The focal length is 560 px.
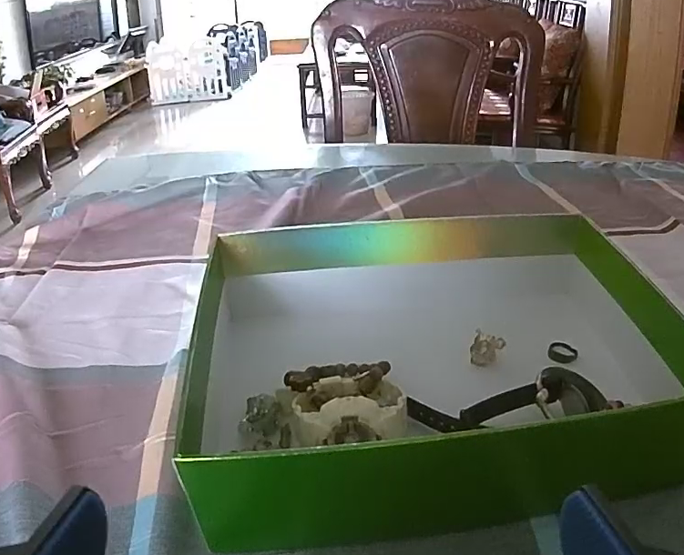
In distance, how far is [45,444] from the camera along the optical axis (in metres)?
0.305

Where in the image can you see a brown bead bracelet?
(336,378)

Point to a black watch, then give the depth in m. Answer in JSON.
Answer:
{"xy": [532, 396], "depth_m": 0.301}

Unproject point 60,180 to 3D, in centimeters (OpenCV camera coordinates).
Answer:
(-171.6, -62.8, 311.1)

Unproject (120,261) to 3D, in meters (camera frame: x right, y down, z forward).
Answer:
(-0.212, -0.018, 0.511)

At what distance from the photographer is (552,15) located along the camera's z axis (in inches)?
106.23

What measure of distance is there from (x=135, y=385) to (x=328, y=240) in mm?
166

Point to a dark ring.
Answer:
[564, 352]

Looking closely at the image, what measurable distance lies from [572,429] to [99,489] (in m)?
0.249

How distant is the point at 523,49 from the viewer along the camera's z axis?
996 millimetres

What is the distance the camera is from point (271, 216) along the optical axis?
0.572m

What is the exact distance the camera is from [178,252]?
1.717ft

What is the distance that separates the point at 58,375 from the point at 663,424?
15.14 inches

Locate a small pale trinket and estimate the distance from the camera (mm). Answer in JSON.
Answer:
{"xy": [486, 348], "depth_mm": 358}

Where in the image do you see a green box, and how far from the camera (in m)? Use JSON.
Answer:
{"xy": [450, 491], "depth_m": 0.234}

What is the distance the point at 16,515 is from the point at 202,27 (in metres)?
5.966

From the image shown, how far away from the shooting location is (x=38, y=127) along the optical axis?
115.05 inches

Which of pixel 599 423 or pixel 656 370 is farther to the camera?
pixel 656 370

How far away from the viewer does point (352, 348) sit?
38.2 cm

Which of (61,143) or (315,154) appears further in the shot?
(61,143)

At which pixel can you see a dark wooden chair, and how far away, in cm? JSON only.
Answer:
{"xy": [427, 68], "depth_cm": 102.9}

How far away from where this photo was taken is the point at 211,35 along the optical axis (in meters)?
4.814
